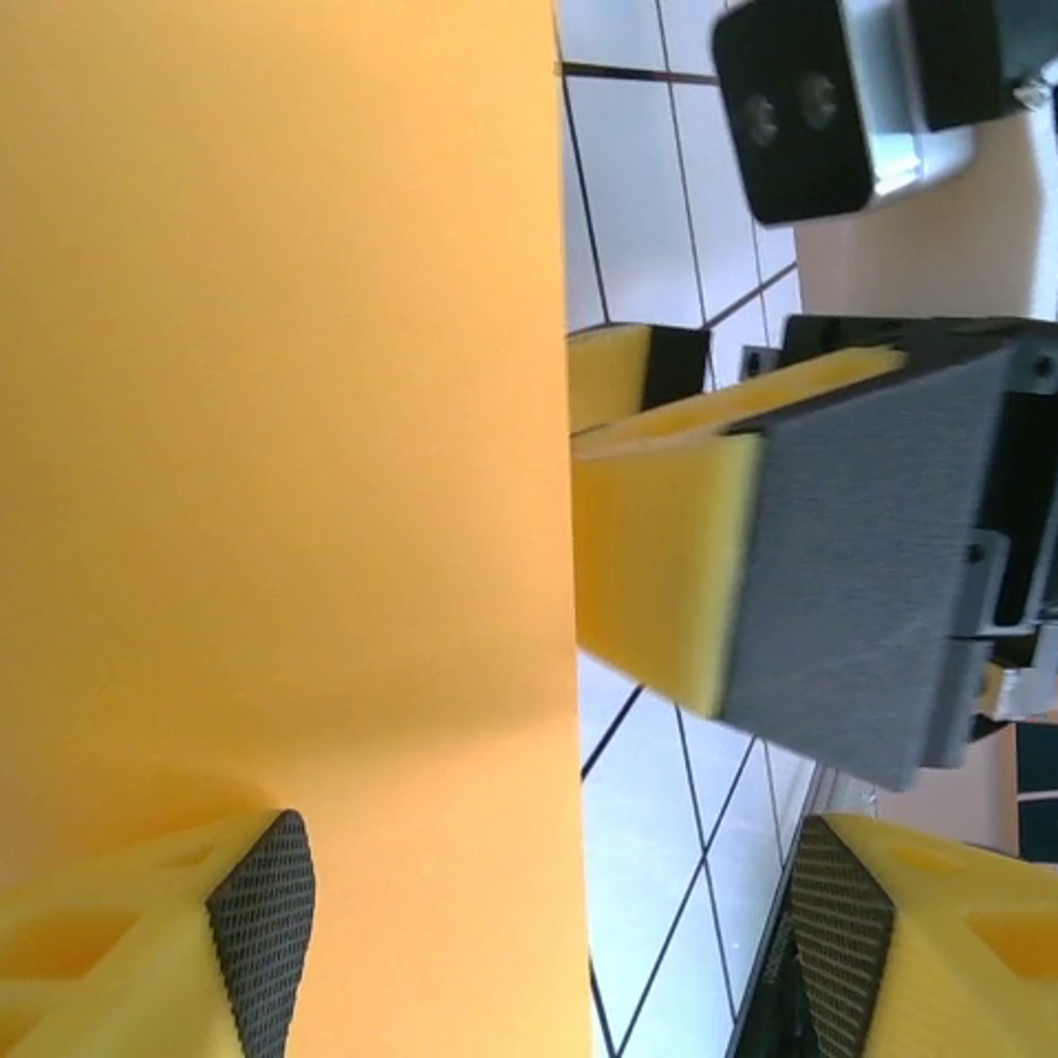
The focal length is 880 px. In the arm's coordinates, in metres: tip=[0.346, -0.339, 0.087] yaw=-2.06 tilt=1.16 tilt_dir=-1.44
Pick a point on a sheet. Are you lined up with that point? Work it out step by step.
Sheet: pixel (217, 441)
Going straight down, the gripper lands at: (430, 834)
Error right in the image ≈ -0.030 m
Error up in the image ≈ 0.041 m
Image right, in the arm's axes = (cos(yaw), sin(yaw)) = (cos(-2.06), sin(-2.06)) = (-0.470, -0.883)
Image up, in the arm's axes = (-sin(yaw), cos(yaw)) = (0.883, -0.470)
Move = error right × image right + error up × image up = -0.030 × (-0.470, -0.883) + 0.041 × (0.883, -0.470) = (0.050, 0.007) m
New position = tip + move = (0.346, -0.339) + (0.050, 0.007) = (0.396, -0.332) m
Length of the move = √(0.050² + 0.007²) = 0.050 m
Lined up (within 0.02 m)? 0.050 ≥ 0.02, so no
